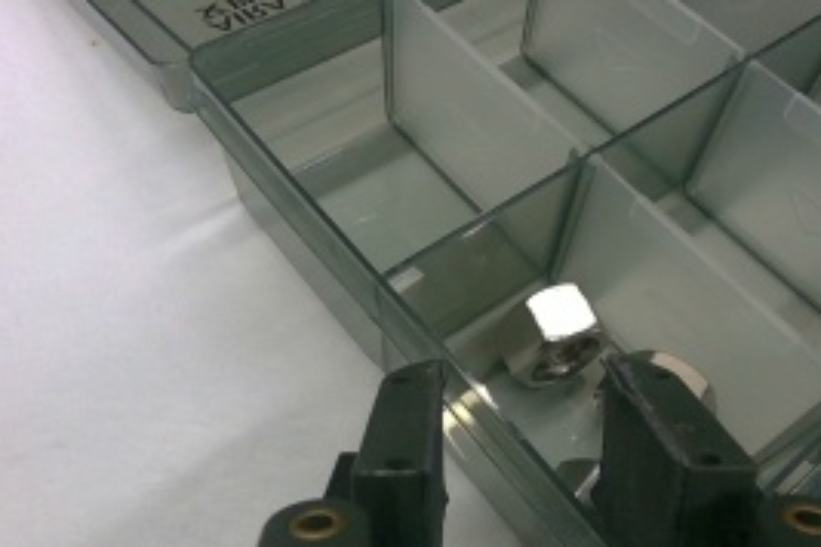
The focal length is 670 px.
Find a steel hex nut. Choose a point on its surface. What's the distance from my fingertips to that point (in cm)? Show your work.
Where the fingertips would meet: pixel (530, 413), depth ≈ 11.4 cm
Steel hex nut: pixel (551, 336), depth ≈ 11.9 cm
Forward = object depth - fingertip depth = 11.9 - 11.4 = 0.5 cm
Right of the fingertips ≈ 0.4 cm
Down from the fingertips ≈ -1.3 cm
Straight-line distance = √(forward² + right² + down²) = √(0.5² + 0.4² + (-1.3)²) = 1.4 cm
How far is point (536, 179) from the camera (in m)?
0.143
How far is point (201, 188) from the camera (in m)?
0.168
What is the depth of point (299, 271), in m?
0.157
